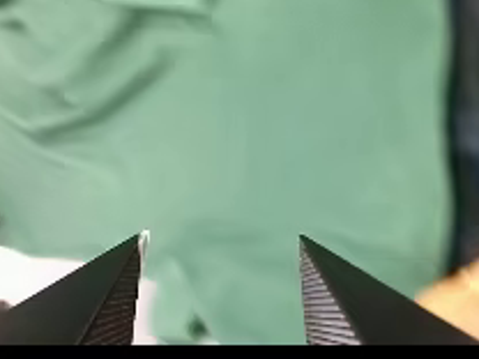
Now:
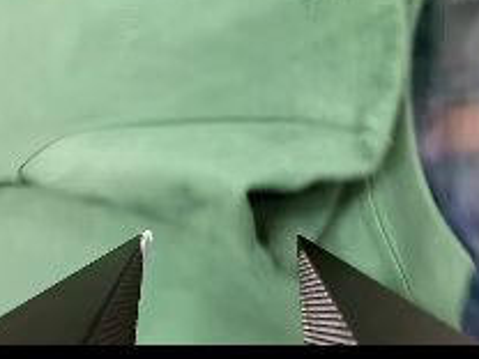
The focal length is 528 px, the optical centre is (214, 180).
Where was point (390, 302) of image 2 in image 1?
on the gripper
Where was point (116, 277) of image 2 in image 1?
on the gripper
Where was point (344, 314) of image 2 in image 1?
on the gripper
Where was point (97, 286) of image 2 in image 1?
on the gripper
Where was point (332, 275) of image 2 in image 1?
on the gripper
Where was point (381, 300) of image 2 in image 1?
on the gripper
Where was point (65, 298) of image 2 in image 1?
on the gripper
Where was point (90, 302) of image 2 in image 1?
on the gripper
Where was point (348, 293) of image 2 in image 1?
on the gripper
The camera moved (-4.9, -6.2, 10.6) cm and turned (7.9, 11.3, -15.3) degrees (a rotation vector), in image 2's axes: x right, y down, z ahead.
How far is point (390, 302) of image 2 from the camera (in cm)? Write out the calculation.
Match in image 1: it moves with the camera, so can't triangulate
Depth by eye ~ 11.9 cm
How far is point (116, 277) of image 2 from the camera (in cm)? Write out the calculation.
Match in image 1: it moves with the camera, so can't triangulate
Depth by eye ~ 13.2 cm
